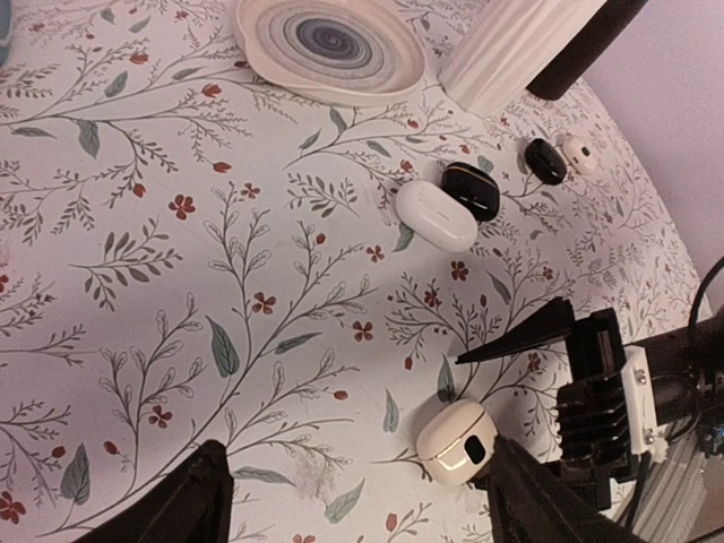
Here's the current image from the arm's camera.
Rotate this image 180 degrees: would the plain white oval pod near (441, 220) then appear higher than the tall white ribbed ceramic vase?
A) no
B) yes
Answer: B
For a person standing where the camera is and facing the same way, which hand, left or right, is farther from the tall white ribbed ceramic vase?
A) right
B) left
Answer: B
If this photo were flipped left to right, which half would the tall white ribbed ceramic vase appear in, right or left?
A) right
B) left
Answer: B
